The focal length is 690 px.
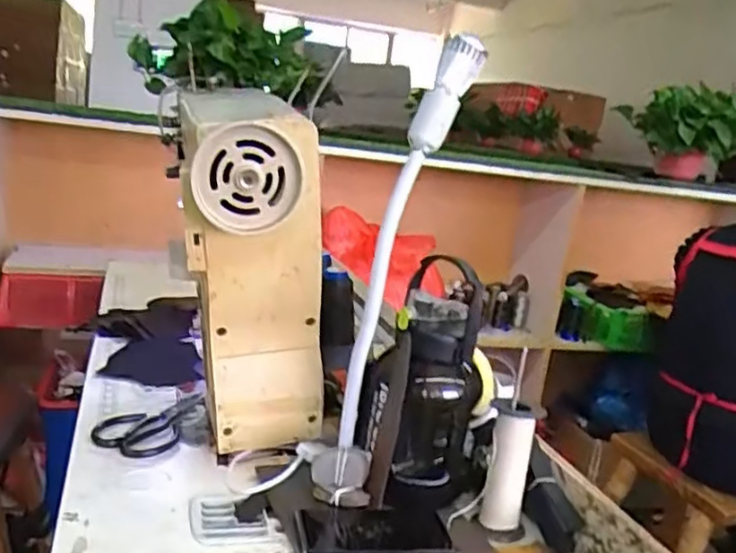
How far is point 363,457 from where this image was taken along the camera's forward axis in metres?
0.775

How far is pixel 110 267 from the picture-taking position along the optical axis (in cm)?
174.4

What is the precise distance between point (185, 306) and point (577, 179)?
1.384 meters

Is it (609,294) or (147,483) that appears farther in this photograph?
(609,294)

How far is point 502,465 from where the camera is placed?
74.5 centimetres

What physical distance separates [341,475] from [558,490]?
238 millimetres

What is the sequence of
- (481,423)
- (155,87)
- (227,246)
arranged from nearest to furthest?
1. (227,246)
2. (481,423)
3. (155,87)

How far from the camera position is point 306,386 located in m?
0.844

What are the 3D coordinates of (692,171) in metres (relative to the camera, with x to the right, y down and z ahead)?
(1.155, -0.372, 2.493)

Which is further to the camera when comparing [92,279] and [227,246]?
[92,279]

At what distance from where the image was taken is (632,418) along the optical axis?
8.251 ft

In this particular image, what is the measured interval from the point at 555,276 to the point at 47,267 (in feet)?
5.780

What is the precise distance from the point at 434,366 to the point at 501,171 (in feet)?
5.059

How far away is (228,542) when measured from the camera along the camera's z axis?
2.238 ft

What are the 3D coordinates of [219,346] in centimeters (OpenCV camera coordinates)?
(-17.5, 8.3, 80.0)

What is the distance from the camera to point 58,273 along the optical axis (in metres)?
1.755

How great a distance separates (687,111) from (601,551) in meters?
2.126

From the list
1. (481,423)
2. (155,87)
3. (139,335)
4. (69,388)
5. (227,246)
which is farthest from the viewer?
(155,87)

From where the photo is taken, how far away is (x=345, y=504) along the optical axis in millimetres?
746

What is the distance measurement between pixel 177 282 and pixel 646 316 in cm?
154.8

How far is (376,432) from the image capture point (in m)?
0.781

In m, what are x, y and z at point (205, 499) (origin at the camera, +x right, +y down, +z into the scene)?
(-0.177, 0.243, 0.743)

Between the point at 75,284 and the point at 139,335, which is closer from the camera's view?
the point at 139,335
